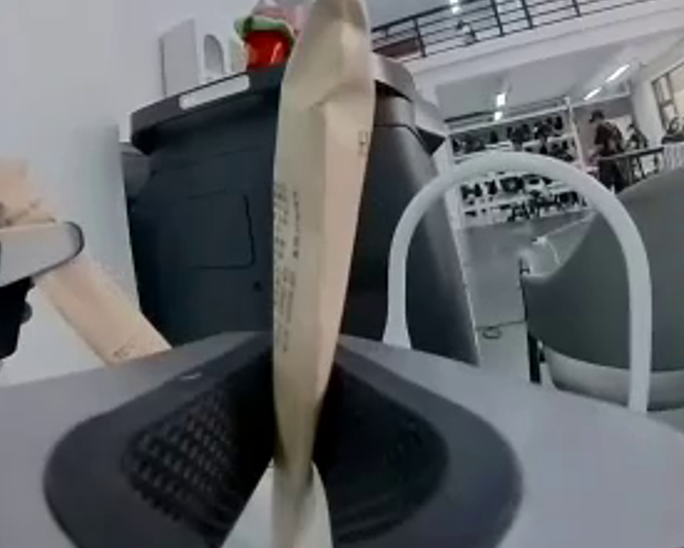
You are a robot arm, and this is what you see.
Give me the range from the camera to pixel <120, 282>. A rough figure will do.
0.58 m.
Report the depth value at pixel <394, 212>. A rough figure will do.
Estimated at 0.54 m.
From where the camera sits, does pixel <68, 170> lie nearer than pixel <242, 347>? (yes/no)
No.
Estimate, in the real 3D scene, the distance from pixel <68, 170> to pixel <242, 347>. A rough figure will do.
Roughly 0.55 m.
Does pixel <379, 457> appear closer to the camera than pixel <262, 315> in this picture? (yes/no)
Yes.
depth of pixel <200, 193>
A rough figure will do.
0.59 m from the camera.
